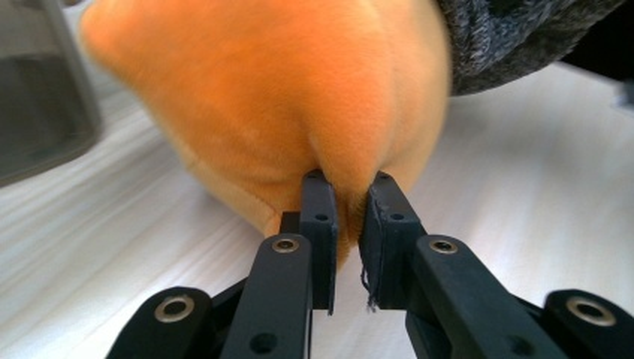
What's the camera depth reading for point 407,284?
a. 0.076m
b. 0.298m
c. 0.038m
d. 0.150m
a.
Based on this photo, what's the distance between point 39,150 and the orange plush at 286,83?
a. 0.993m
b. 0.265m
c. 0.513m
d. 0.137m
d.
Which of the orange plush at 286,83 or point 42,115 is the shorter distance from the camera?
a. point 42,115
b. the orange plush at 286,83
b.
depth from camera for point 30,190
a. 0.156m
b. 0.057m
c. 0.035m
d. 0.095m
a.
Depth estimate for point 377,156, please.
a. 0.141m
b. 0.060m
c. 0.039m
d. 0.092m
d.
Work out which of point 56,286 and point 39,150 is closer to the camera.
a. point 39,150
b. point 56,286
b.
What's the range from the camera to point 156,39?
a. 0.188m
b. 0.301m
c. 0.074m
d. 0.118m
d.
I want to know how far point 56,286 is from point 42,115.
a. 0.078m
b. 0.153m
a.
